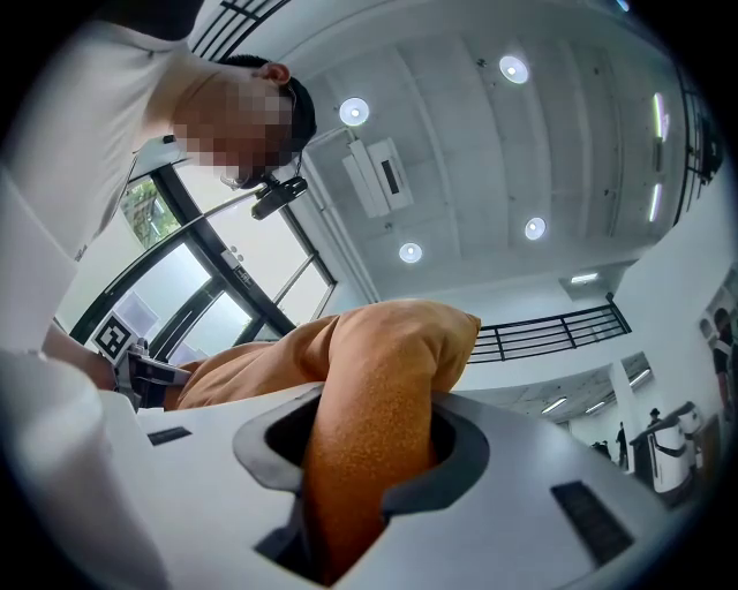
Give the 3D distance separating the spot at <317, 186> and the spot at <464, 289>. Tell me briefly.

About 4.16 meters apart.

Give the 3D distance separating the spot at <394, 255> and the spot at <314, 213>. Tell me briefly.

About 2.63 meters apart.

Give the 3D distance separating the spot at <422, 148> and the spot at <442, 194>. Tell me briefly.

About 1.18 meters apart.

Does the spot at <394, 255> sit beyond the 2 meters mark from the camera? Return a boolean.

true

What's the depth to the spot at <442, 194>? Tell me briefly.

Around 3.69 meters.

